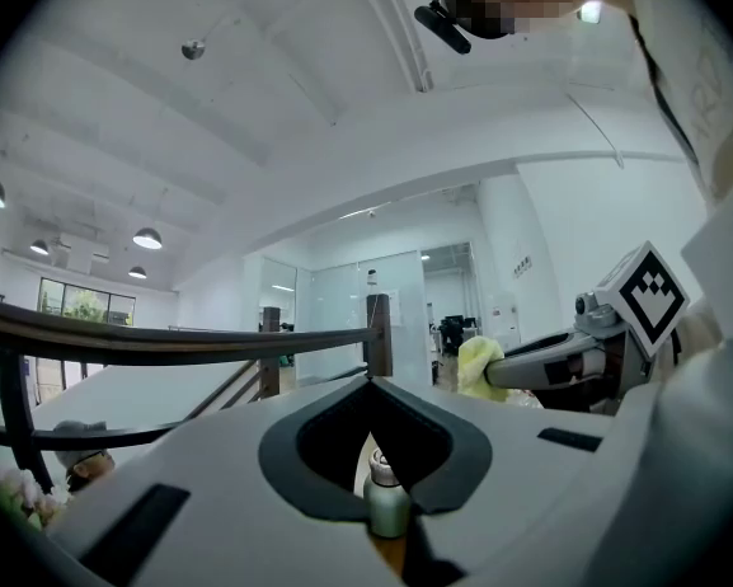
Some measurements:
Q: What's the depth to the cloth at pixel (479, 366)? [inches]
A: 6.4 inches
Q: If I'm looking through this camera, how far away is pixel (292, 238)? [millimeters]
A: 3983 millimeters
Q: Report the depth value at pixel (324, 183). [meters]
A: 1.920 meters
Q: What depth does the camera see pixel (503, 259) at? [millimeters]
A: 2147 millimeters
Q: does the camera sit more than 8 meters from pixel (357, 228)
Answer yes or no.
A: no
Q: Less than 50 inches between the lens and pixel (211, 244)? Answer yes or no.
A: no
